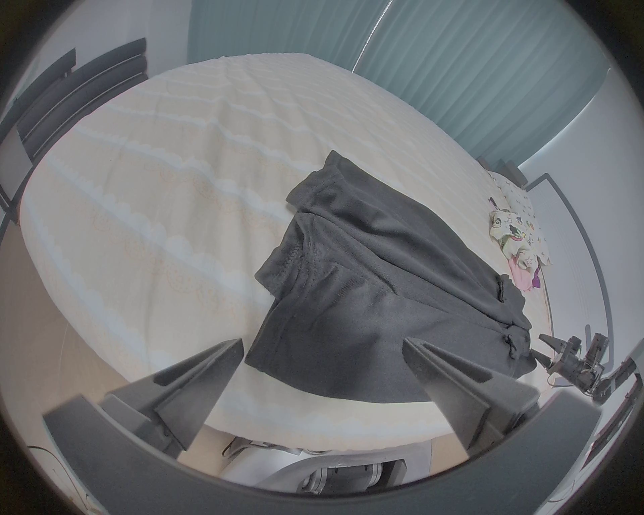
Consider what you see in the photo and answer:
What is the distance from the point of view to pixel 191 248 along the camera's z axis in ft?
0.37

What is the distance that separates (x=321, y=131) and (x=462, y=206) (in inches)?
14.51

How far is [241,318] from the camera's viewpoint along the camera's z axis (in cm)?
11.0

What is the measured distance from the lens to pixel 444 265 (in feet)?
0.63

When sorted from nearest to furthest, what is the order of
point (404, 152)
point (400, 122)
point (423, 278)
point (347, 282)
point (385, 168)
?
point (347, 282) < point (423, 278) < point (385, 168) < point (404, 152) < point (400, 122)

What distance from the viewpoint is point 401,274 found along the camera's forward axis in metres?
0.16

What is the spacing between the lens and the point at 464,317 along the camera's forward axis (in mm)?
178

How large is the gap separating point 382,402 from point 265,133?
1.052 ft

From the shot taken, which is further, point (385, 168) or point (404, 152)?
point (404, 152)

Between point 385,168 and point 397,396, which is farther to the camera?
point 385,168

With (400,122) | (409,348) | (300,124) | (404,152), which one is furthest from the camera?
(400,122)

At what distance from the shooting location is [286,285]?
0.12 metres

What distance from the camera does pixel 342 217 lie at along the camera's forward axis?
0.15 meters

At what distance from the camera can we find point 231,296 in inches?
4.45

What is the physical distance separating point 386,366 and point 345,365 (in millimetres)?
38

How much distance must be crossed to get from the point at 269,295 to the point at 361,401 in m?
0.11

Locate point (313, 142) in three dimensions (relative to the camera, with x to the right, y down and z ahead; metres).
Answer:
(-0.009, -0.162, 0.218)

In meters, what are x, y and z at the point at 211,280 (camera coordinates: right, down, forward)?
(-0.078, 0.017, 0.111)

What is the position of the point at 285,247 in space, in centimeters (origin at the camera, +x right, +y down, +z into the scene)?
(-2.7, -0.8, 13.3)

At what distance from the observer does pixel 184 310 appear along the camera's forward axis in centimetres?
9.7

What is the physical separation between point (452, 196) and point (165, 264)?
51.1 cm

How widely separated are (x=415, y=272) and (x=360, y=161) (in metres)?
0.18

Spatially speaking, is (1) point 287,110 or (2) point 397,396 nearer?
(2) point 397,396
